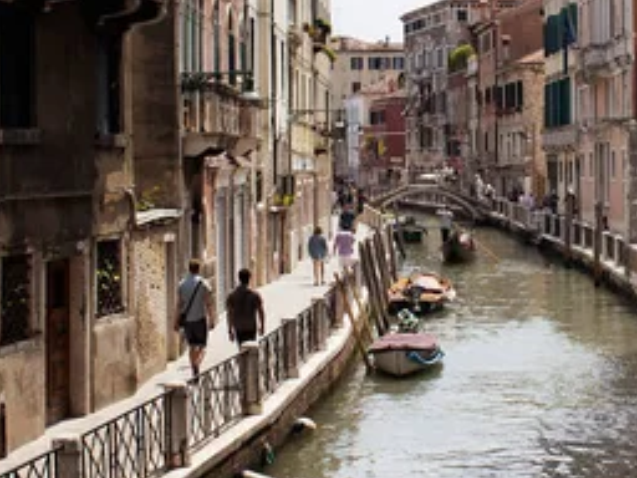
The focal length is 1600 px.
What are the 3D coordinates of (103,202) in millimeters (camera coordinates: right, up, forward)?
(-2040, 345, 15501)

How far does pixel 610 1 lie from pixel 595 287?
34.7 ft

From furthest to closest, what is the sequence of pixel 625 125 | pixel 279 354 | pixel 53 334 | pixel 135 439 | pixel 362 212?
pixel 362 212 → pixel 625 125 → pixel 279 354 → pixel 53 334 → pixel 135 439

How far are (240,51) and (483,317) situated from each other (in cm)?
822

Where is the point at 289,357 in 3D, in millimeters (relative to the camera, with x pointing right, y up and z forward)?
(-320, -1342, 18283)

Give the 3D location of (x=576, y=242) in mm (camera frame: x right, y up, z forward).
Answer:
(7157, -106, 44080)

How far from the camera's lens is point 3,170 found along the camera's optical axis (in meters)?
13.0

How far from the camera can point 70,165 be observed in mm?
14429

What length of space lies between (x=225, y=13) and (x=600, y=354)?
306 inches

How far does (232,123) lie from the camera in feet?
70.4

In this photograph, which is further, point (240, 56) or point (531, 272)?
point (531, 272)

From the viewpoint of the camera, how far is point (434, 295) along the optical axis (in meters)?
31.6

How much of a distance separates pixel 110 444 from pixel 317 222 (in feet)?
92.6

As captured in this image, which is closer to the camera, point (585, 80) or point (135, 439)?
point (135, 439)

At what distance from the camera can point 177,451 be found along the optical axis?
1287cm

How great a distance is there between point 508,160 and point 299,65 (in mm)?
35517

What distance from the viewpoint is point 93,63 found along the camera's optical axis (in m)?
15.0

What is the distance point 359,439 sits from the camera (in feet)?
58.1

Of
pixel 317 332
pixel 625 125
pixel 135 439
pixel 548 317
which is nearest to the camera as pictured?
pixel 135 439

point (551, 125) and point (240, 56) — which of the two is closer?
point (240, 56)

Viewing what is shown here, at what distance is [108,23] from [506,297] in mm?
20953

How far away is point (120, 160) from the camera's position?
16.0 meters

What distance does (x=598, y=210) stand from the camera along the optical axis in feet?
146
